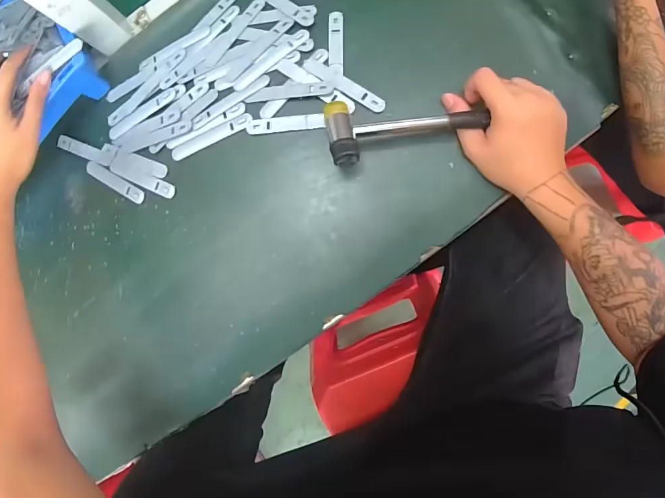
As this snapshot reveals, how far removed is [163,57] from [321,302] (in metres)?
0.322

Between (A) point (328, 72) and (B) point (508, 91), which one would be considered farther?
(A) point (328, 72)

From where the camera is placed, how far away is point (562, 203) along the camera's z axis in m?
0.334

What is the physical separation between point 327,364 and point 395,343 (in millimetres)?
132

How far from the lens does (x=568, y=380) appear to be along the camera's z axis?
472mm

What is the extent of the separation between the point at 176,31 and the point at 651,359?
0.592m

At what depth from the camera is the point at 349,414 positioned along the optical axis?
2.000ft

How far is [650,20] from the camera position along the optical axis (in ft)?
0.949

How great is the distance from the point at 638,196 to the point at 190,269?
723mm

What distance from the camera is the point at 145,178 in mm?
412

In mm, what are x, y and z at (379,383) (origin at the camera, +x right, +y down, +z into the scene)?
(66, 204, 597)

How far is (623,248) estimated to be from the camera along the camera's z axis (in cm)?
30.9

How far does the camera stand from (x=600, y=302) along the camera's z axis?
0.335 m

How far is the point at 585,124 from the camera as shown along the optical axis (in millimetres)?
376

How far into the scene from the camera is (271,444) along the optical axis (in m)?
1.177

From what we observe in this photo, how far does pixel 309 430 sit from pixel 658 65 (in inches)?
45.23

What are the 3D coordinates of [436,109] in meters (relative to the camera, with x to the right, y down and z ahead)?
(0.104, -0.144, 0.394)

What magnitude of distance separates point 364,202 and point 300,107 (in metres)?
0.117

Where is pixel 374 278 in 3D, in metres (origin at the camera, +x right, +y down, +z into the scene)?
(0.041, 0.029, 0.401)
